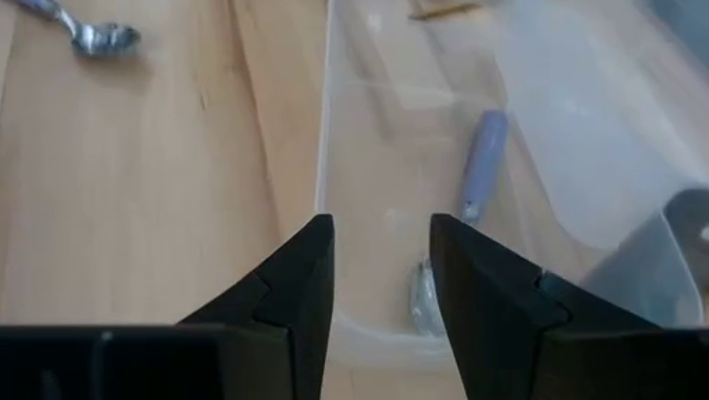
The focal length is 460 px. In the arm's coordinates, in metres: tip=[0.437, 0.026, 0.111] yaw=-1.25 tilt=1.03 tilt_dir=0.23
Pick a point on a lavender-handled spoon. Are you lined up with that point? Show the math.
Lavender-handled spoon: at (478, 164)
Spot straight below the gripper: (327, 358)
Gap right in the picture ≈ 0.089 m
Gap up in the picture ≈ 0.113 m
Picture right, in the arm's axes = (cos(yaw), sin(yaw)) = (cos(-1.25), sin(-1.25)) = (0.315, -0.949)
Picture up, in the arm's axes = (-sin(yaw), cos(yaw)) = (0.949, 0.315)
Move = gap right × picture right + gap up × picture up = 0.089 × (0.315, -0.949) + 0.113 × (0.949, 0.315) = (0.135, -0.049) m
Target = tip + move = (0.437, 0.026) + (0.135, -0.049) = (0.572, -0.023) m
Length of the move = √(0.135² + (-0.049)²) = 0.144 m
Lined up (within 0.02 m)? 0.144 ≥ 0.02, so no
